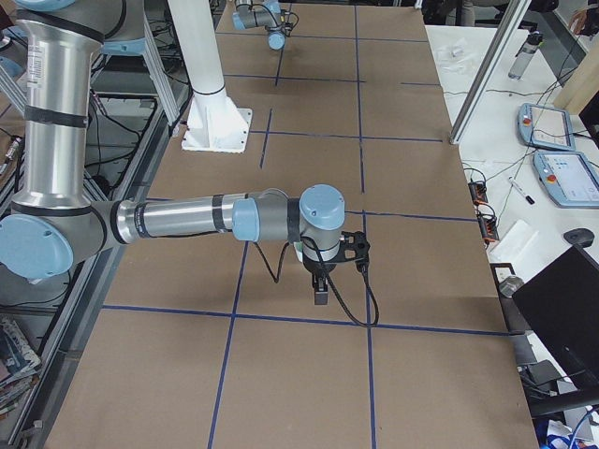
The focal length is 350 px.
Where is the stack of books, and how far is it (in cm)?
(20, 364), 151.9 cm
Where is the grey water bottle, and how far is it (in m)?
(521, 62), 1.802 m
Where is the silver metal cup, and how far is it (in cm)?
(508, 285), 108.4 cm
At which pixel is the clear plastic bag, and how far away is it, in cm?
(456, 58), 194.8 cm
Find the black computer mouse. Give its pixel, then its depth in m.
(580, 236), 1.272 m
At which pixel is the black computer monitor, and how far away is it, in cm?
(563, 299), 81.5 cm
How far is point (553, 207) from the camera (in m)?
1.382
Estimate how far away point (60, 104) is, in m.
0.551
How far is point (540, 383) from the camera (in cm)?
99.0
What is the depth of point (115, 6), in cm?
59.0
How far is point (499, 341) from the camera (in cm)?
97.7
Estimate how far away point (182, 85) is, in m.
1.327
